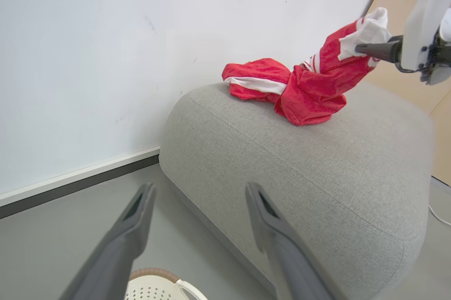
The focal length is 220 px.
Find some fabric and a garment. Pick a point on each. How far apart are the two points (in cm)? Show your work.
Fabric: at (340, 170), depth ≈ 36.6 cm
Garment: at (304, 90), depth ≈ 41.2 cm
Difference across the image ≈ 15.6 cm
Depth difference = 41.2 - 36.6 = 4.6 cm
Straight-line distance = √(difference across the image² + depth difference²) = √(15.6² + 4.6²) = 16.3 cm
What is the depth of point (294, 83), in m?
0.424
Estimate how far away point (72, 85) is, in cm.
46.1
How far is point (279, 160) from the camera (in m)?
0.388
